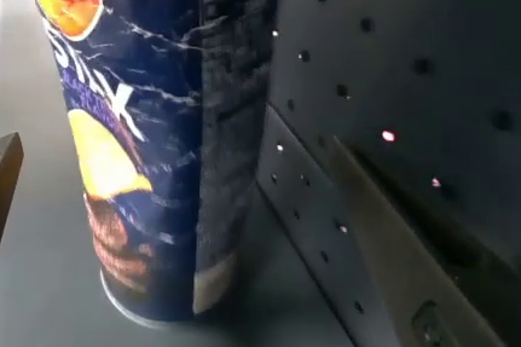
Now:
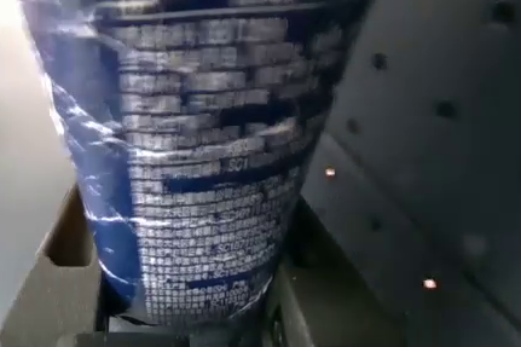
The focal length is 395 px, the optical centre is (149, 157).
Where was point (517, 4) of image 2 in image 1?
out of view
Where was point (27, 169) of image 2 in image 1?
out of view
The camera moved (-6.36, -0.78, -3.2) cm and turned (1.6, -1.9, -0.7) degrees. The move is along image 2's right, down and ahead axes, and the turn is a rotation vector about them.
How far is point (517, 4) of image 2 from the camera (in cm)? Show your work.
In image 1: out of view, so can't triangulate
Depth by eye ≈ 14.3 cm
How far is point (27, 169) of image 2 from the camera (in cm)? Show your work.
In image 1: out of view, so can't triangulate
Depth by eye ≈ 30.6 cm
